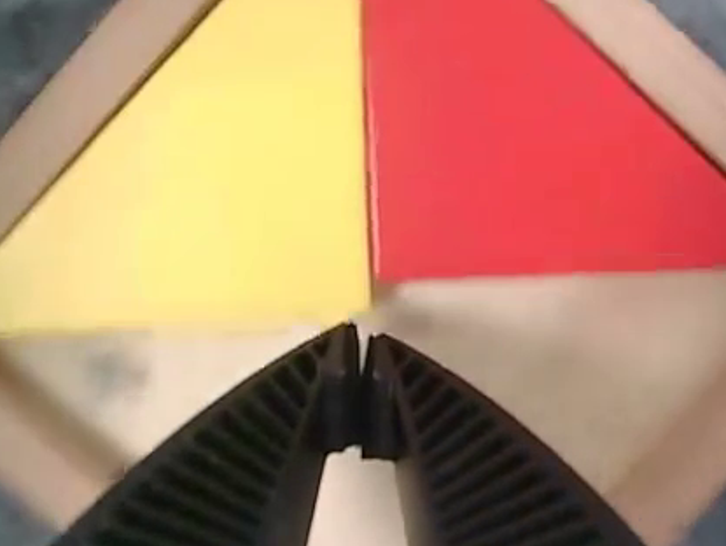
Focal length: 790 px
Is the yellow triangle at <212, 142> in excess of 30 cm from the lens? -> no
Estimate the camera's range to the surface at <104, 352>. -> 13.5 cm
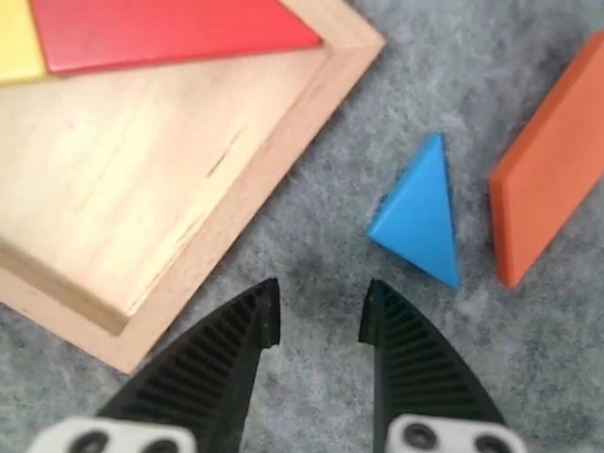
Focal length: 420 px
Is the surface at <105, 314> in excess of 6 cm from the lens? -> yes
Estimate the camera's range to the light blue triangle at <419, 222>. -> 12.3 cm
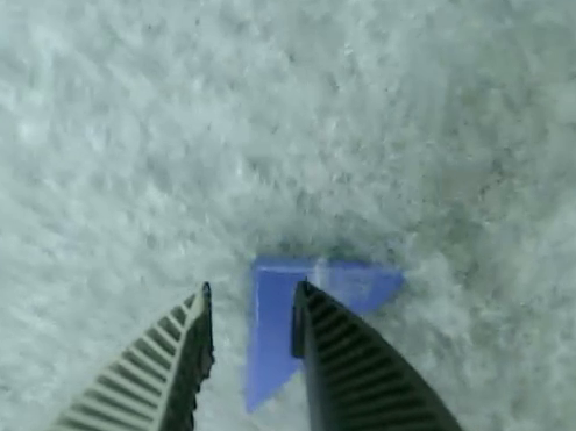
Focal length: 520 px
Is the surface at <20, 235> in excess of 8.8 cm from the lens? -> yes
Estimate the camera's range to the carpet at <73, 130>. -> 13.9 cm
